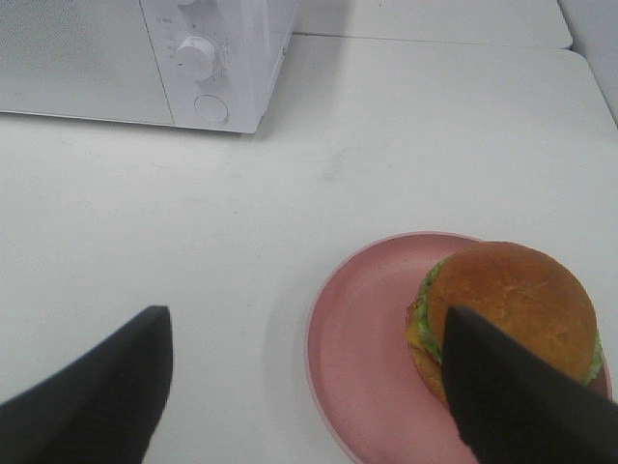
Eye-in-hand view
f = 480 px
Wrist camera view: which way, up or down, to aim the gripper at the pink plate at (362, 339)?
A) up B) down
B) down
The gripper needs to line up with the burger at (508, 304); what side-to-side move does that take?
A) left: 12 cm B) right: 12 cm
B) right: 12 cm
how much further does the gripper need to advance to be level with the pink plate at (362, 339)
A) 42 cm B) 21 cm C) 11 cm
B) 21 cm
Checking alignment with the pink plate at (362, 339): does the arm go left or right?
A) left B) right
B) right
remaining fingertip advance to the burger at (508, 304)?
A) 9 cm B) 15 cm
B) 15 cm
